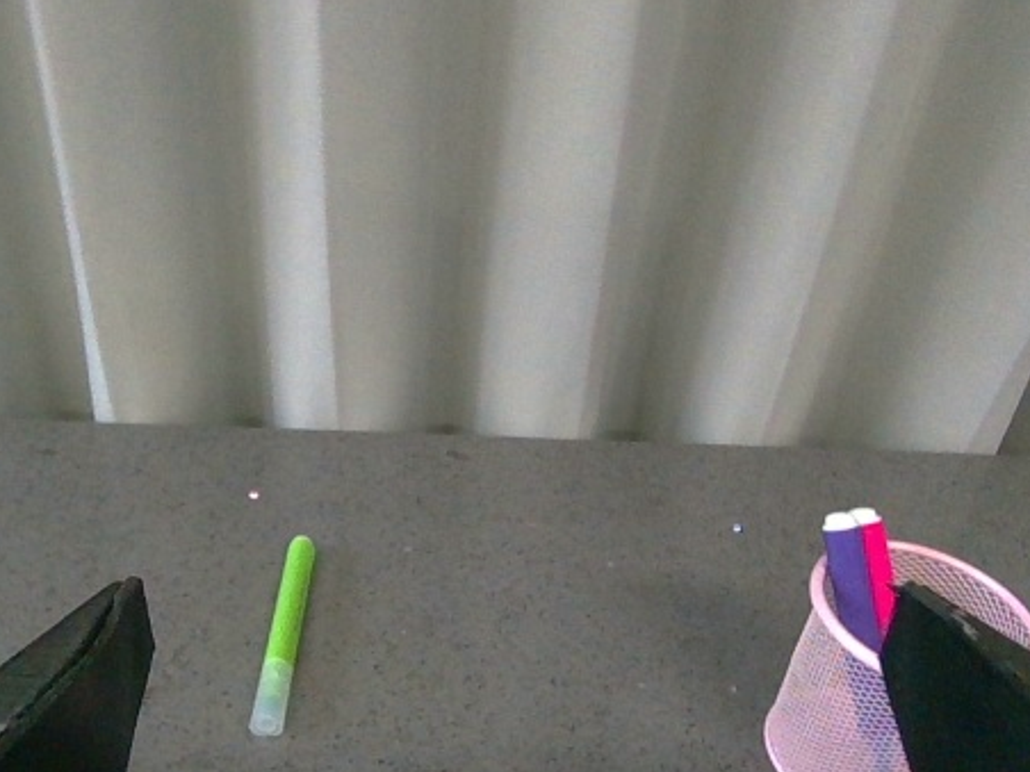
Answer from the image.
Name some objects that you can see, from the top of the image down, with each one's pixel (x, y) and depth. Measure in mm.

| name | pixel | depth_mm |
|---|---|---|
| pink marker | [873, 531] | 378 |
| purple marker | [848, 570] | 379 |
| green marker | [272, 697] | 437 |

